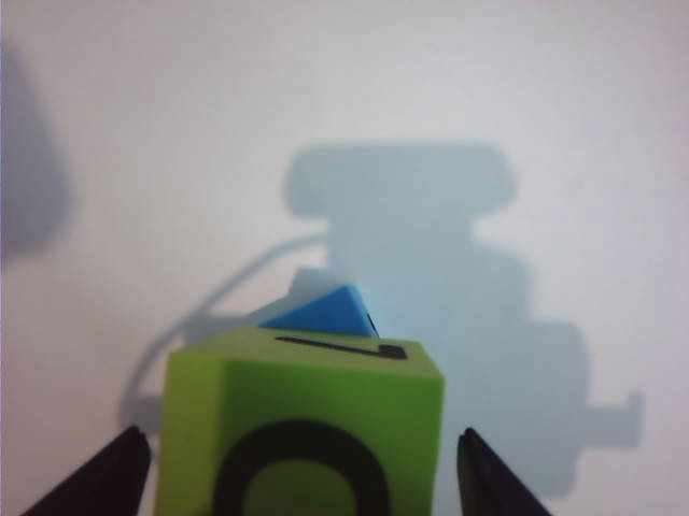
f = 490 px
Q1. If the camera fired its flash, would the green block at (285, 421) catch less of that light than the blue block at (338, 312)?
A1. no

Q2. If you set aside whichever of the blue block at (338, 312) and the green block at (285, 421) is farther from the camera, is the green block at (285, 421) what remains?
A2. yes

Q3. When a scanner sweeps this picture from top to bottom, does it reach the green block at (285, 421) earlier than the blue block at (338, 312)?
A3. no

